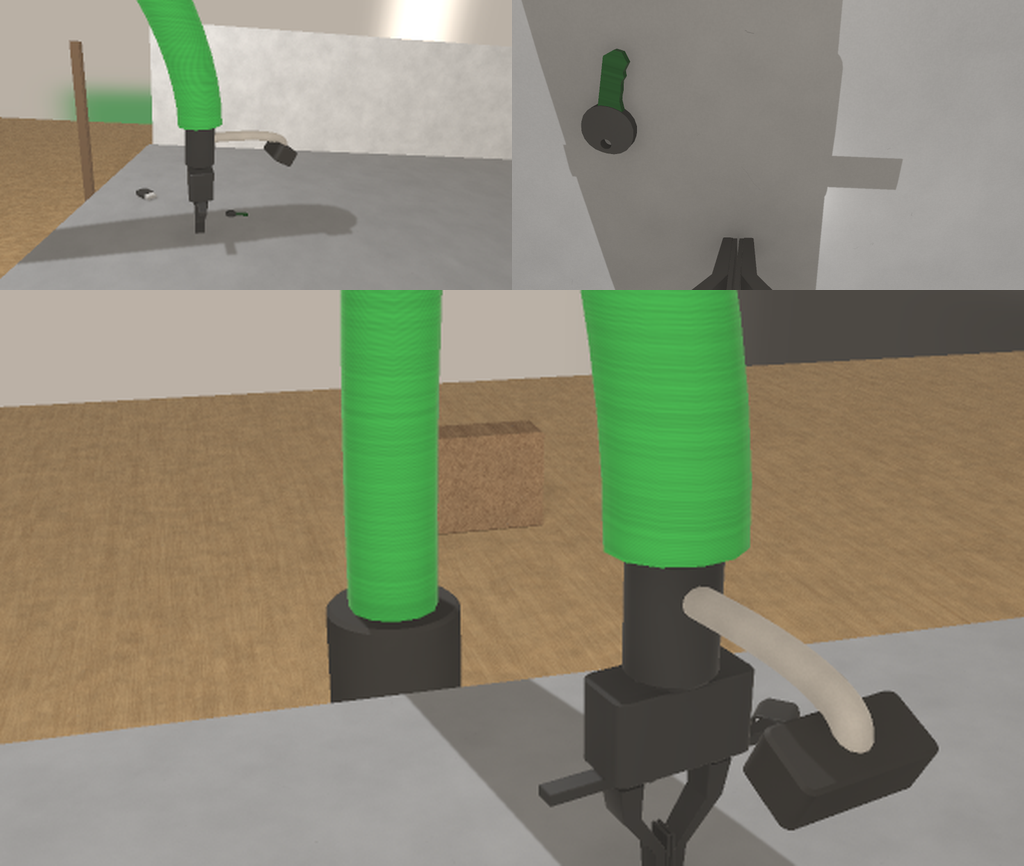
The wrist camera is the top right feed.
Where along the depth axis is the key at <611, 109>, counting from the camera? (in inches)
4.8 in
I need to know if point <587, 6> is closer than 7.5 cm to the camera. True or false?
False
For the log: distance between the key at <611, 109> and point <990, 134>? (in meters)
0.138 m
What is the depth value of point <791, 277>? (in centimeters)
15.9 cm
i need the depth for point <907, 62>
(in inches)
4.6 in
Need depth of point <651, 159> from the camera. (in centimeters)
13.4 cm
